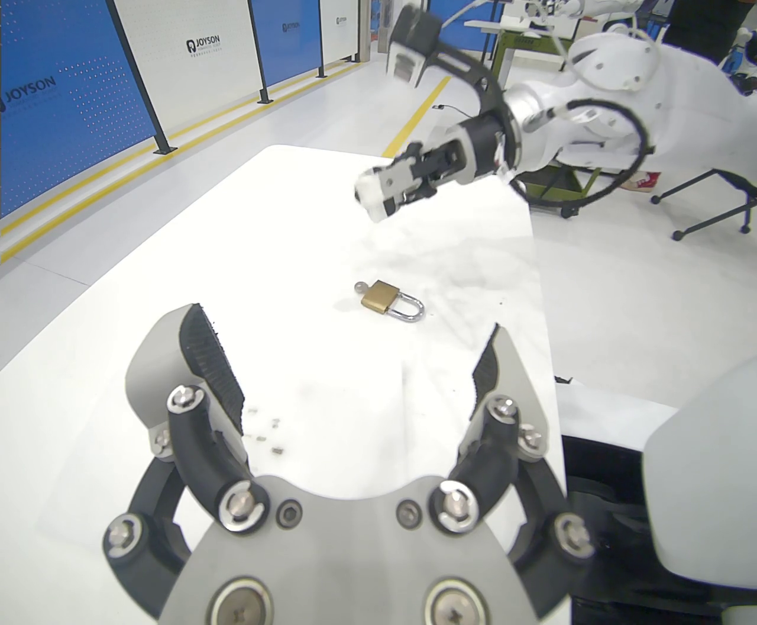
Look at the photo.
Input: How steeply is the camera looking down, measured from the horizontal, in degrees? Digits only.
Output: 50
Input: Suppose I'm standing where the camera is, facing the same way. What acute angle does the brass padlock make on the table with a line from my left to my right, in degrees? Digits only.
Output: 20
